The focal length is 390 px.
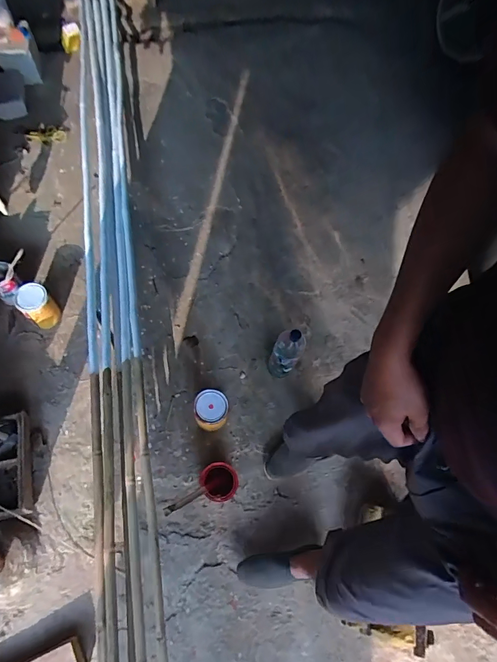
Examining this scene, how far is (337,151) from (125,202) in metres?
0.954

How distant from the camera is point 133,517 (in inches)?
38.55

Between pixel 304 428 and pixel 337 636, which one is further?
pixel 337 636

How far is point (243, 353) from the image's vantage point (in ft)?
4.473

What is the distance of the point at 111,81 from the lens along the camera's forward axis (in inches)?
68.96

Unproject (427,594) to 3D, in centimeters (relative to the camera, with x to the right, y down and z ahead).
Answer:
(24.5, 36.3, 52.1)

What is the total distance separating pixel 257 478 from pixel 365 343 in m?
0.603

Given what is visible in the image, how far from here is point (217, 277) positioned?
58.51 inches

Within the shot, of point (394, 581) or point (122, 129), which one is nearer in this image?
point (394, 581)

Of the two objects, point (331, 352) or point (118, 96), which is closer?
point (331, 352)

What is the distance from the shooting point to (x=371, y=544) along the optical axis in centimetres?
64.3

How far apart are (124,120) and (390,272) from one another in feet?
4.104

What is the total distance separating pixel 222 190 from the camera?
163.8 centimetres

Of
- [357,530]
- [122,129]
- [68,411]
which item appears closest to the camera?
[357,530]

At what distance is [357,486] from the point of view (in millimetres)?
1156

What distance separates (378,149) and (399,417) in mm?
1671

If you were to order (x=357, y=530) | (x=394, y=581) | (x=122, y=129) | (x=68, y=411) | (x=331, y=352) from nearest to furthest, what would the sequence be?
(x=394, y=581)
(x=357, y=530)
(x=68, y=411)
(x=331, y=352)
(x=122, y=129)

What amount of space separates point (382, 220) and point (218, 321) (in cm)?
79.6

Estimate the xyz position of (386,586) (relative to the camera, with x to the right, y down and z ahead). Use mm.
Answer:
(206, 383, 566)

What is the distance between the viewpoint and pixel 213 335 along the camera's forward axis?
4.547 ft

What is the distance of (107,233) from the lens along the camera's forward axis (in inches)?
56.11

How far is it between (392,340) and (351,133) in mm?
1674

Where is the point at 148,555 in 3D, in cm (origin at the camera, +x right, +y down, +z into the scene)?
(-28.5, 64.0, 104.2)
